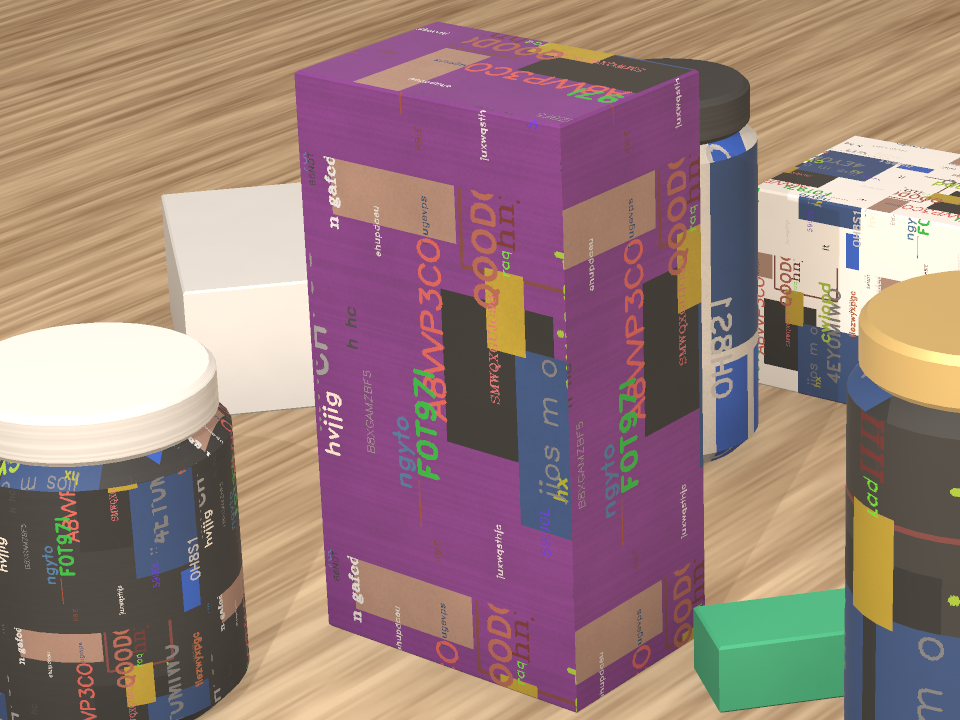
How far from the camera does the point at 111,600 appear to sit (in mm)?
829

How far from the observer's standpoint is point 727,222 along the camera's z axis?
0.983 metres

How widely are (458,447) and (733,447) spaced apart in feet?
0.613

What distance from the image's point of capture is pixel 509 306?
824 millimetres

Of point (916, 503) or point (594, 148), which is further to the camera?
point (594, 148)

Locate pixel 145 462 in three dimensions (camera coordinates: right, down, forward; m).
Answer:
(-0.092, 0.028, 0.823)

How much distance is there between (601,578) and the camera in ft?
2.793

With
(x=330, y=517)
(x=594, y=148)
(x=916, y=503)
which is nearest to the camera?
(x=916, y=503)

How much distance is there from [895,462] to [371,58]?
0.685 ft

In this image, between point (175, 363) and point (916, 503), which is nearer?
point (916, 503)

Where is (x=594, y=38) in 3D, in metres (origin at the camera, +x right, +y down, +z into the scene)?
(0.058, -0.162, 1.513)

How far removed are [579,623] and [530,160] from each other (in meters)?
0.136

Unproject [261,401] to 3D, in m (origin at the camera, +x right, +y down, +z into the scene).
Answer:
(-0.078, 0.015, 1.071)

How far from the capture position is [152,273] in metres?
1.214

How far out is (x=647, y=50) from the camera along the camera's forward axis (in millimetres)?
1489

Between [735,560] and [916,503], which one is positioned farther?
[735,560]

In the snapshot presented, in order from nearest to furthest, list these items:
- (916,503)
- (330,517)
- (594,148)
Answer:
(916,503) → (594,148) → (330,517)

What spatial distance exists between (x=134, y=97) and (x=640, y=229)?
65.8 centimetres

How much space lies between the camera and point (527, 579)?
85.2 cm

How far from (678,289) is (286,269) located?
253 millimetres

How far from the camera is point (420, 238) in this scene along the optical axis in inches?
32.97

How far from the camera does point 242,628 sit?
869mm

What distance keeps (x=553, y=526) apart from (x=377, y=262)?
9.0cm
